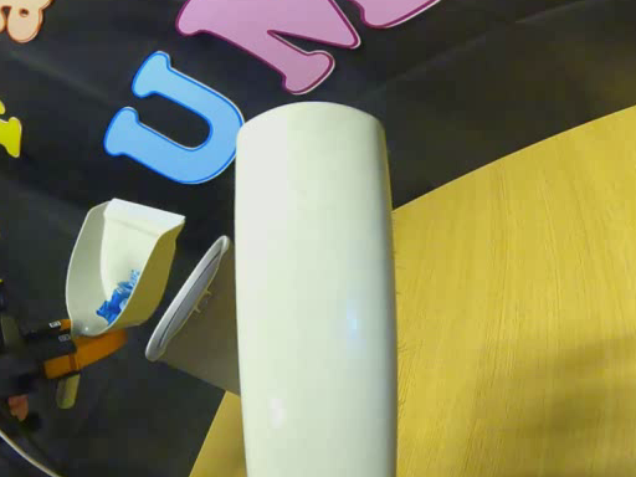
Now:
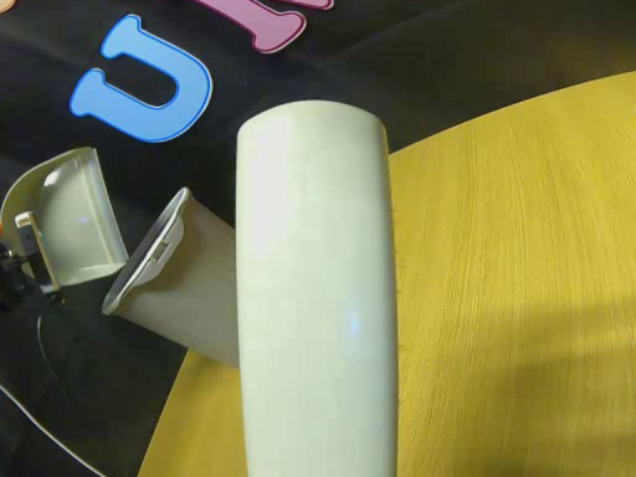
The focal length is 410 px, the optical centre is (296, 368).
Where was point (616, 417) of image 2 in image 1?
out of view
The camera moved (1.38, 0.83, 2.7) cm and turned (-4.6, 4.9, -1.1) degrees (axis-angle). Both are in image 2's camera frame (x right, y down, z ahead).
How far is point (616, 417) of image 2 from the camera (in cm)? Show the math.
Match in image 1: out of view, so can't triangulate
Depth by eye ~ 23.5 cm
